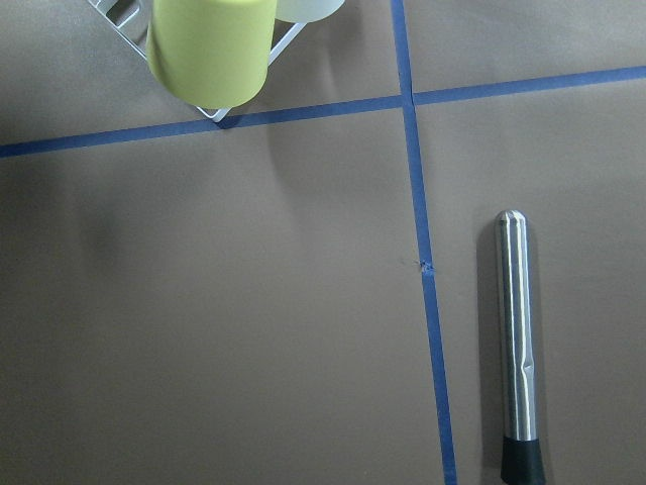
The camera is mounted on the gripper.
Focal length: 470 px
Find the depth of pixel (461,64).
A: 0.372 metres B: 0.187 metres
A
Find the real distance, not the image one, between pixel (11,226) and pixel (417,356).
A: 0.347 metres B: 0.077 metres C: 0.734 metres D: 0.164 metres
A
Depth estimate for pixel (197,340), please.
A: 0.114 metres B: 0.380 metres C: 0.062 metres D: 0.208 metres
B
